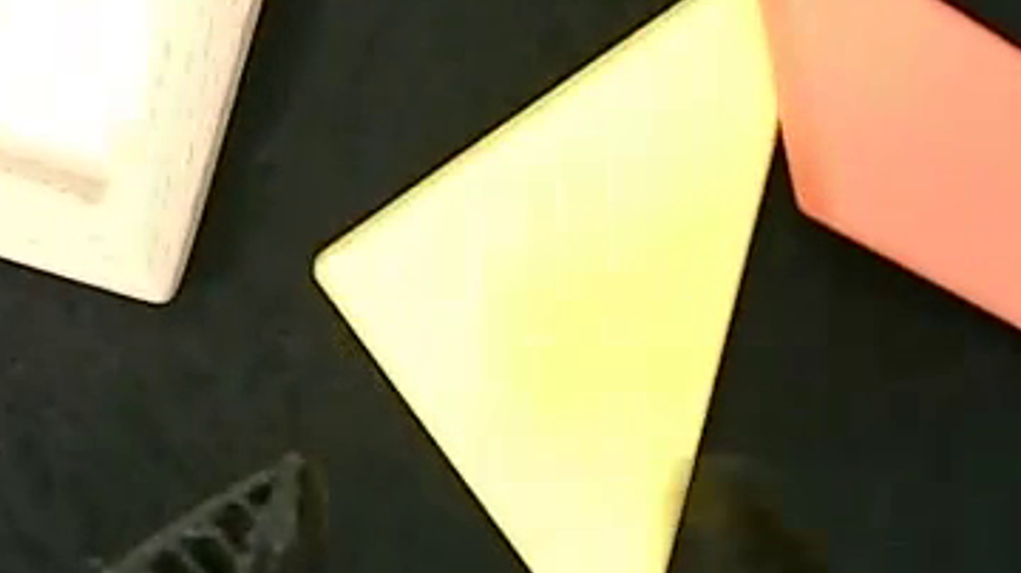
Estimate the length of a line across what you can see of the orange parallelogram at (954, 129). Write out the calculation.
True size ≈ 2.7 cm
Edges: (876, 250), (1010, 43)
Size in pixels = √((1010 - 876)² + (250 - 43)²) = 247 px
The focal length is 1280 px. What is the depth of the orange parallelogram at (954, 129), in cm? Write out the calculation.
Depth = focal length · true size / size in pixels = 1280 · 2.7 / 247 = 14.0 cm
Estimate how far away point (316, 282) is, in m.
0.161
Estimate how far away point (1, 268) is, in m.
0.160
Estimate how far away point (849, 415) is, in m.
0.166
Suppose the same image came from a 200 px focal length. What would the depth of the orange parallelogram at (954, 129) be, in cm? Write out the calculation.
Depth = focal length · true size / size in pixels = 200 · 2.7 / 247 = 2.2 cm
